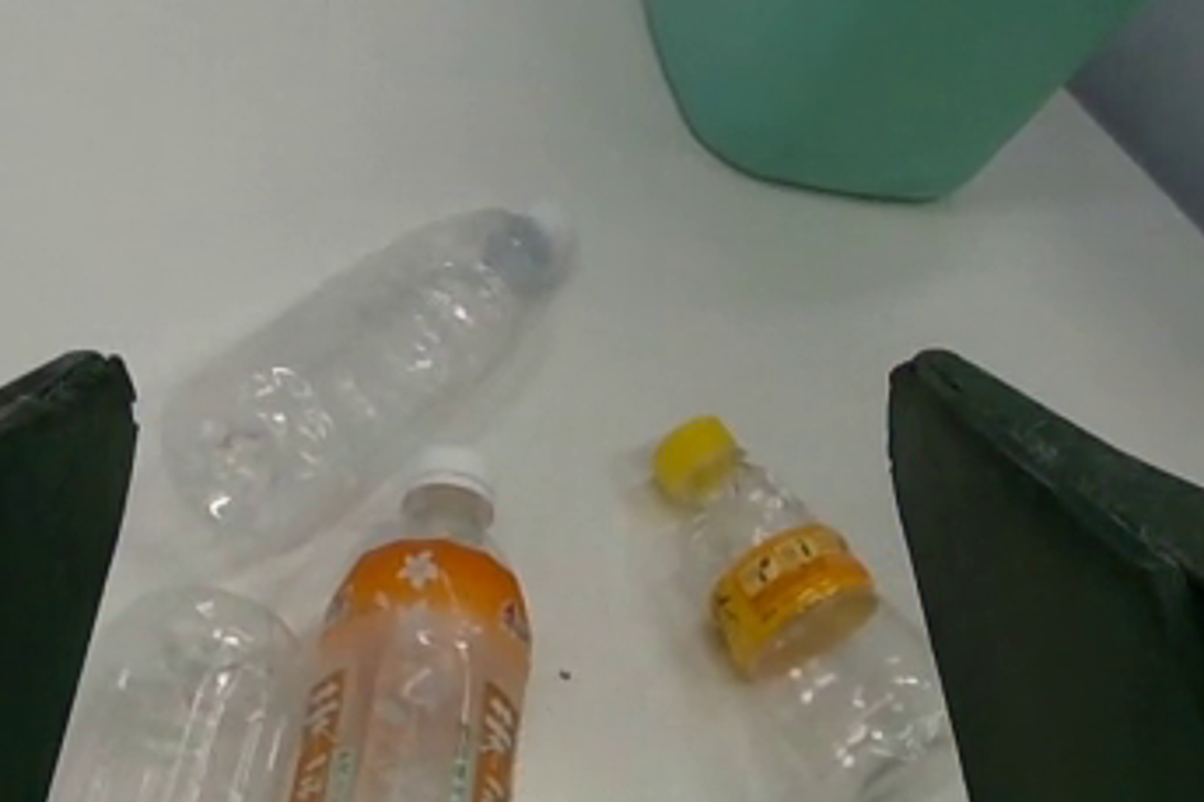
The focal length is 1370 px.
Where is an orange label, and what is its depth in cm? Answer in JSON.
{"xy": [806, 569], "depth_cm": 47.5}
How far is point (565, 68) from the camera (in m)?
0.688
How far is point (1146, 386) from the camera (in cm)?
69.8
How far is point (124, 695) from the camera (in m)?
0.394
